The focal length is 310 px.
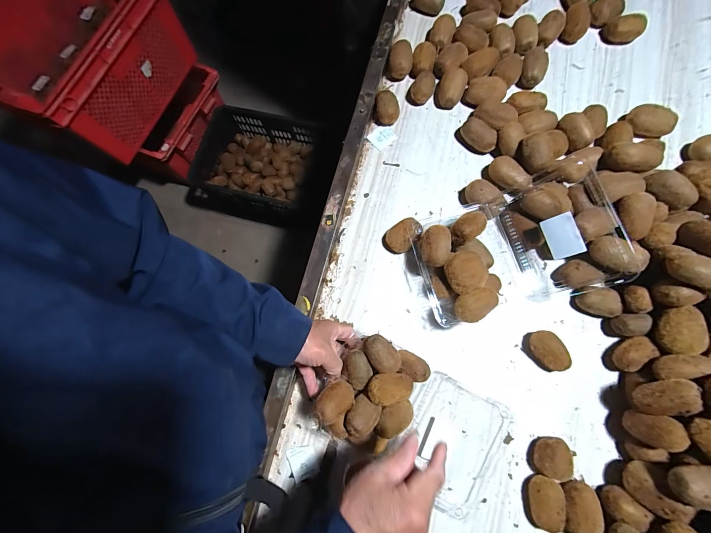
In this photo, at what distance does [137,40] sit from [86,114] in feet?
1.064

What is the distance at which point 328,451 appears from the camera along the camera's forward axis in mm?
468

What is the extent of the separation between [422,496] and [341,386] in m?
0.154

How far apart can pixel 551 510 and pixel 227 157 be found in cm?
147.6

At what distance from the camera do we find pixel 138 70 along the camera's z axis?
1.124 m

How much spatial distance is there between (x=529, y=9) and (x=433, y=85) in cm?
32.9

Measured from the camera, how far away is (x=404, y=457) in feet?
1.092

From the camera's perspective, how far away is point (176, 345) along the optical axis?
0.252 metres

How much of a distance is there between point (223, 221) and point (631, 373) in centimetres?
149.5

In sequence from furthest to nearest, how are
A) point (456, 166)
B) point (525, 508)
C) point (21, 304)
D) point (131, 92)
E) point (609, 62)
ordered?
1. point (131, 92)
2. point (609, 62)
3. point (456, 166)
4. point (525, 508)
5. point (21, 304)

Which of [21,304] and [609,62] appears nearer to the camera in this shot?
[21,304]

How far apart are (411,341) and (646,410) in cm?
31.8

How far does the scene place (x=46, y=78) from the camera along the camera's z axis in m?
1.196

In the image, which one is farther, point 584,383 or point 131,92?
point 131,92

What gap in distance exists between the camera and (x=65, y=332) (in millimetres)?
181

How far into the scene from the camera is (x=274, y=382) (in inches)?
18.35

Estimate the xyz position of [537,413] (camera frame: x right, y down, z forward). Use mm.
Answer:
(272, 220, 469)

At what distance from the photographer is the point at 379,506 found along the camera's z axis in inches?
11.33

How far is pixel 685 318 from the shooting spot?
43.0cm

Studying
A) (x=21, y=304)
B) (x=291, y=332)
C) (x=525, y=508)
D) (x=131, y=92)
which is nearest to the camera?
(x=21, y=304)

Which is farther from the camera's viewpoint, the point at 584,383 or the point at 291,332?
the point at 584,383

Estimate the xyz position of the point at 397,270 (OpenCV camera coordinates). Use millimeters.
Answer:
(71, 7, 523)

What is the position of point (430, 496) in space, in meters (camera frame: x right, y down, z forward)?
(0.072, 0.222, 0.302)
